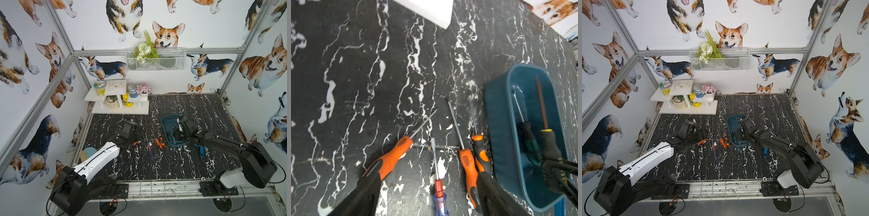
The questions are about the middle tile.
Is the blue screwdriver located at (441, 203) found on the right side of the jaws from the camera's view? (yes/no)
Yes.

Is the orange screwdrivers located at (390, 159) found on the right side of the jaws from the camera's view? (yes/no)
No.

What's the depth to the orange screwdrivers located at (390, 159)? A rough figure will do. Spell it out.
Six inches.

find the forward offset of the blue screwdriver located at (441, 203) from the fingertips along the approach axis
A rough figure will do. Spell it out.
Two inches.

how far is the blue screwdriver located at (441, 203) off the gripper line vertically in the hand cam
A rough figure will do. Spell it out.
Down five inches.

